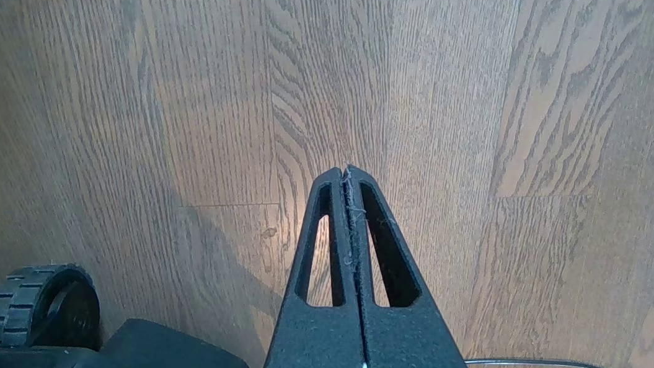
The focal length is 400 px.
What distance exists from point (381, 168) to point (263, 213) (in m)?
0.151

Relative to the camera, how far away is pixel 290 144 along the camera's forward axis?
17.69 inches

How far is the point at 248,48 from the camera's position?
0.411 meters

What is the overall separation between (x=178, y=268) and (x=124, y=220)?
9.1 centimetres

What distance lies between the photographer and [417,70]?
421 millimetres

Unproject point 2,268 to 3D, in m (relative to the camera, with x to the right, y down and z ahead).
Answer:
(-0.430, 0.111, 0.504)

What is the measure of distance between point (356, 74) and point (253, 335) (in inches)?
14.84

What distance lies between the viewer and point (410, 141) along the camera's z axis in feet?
1.475

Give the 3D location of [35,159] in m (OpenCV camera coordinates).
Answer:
(-0.340, -0.028, 0.450)

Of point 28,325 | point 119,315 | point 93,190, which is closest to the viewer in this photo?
point 28,325

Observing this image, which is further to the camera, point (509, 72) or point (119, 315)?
point (119, 315)

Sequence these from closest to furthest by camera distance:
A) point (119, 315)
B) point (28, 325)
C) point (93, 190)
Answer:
1. point (28, 325)
2. point (93, 190)
3. point (119, 315)

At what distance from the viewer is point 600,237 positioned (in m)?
0.506

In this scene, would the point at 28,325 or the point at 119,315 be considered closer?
the point at 28,325

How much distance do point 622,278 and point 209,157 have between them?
1.812 ft

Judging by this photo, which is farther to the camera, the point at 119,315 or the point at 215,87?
the point at 119,315

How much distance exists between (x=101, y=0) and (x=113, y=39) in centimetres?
3.6

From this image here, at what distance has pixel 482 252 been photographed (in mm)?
504

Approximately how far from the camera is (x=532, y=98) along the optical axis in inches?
17.16

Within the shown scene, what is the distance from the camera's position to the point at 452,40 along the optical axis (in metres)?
0.411

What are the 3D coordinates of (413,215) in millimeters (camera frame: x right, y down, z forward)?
(103, 38, 483)

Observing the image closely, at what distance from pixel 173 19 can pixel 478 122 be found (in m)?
0.336

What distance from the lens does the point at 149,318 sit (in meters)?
0.539
